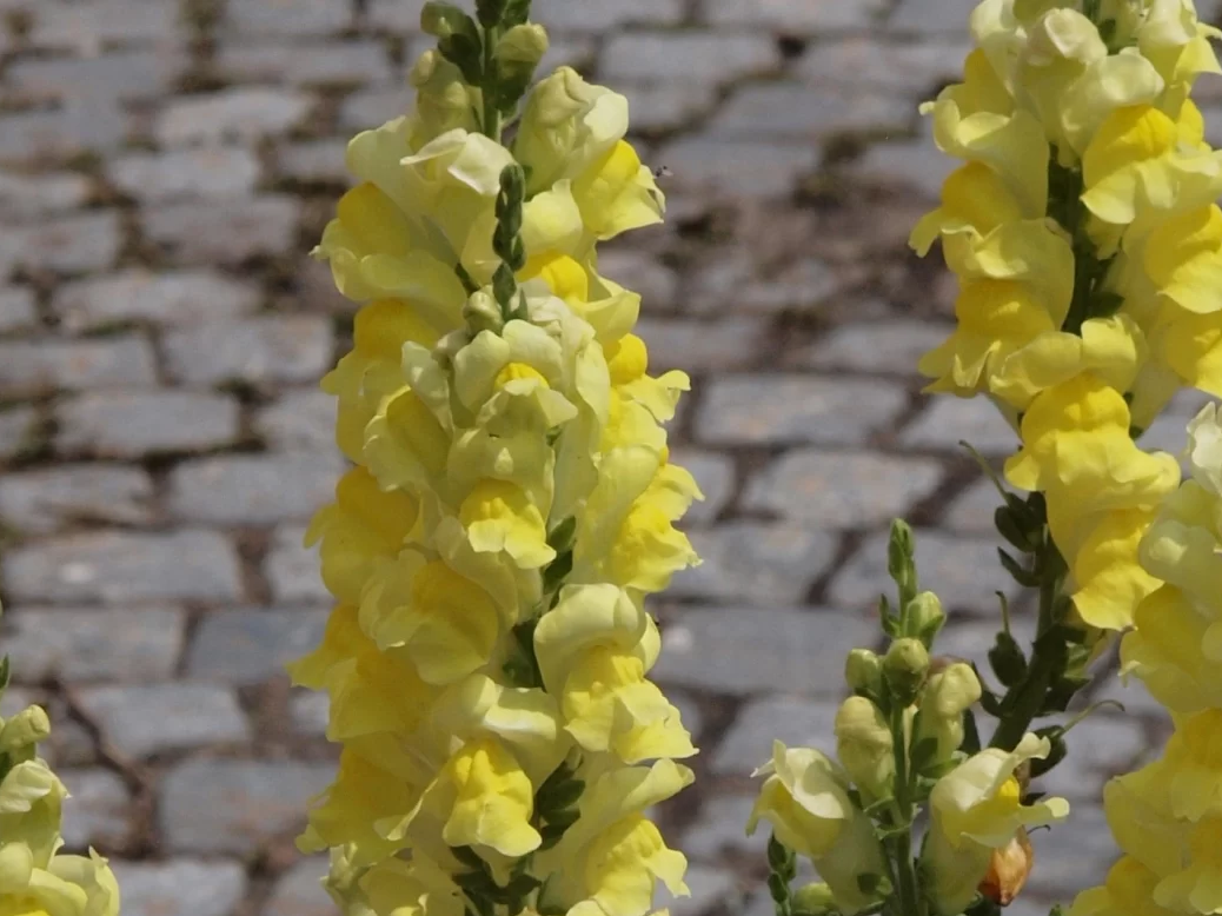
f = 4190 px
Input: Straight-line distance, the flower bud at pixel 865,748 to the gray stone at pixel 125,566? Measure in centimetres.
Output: approx 113.4 centimeters
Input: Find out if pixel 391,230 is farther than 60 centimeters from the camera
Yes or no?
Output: yes
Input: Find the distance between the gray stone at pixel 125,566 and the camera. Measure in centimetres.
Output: Looks like 199.6 centimeters.
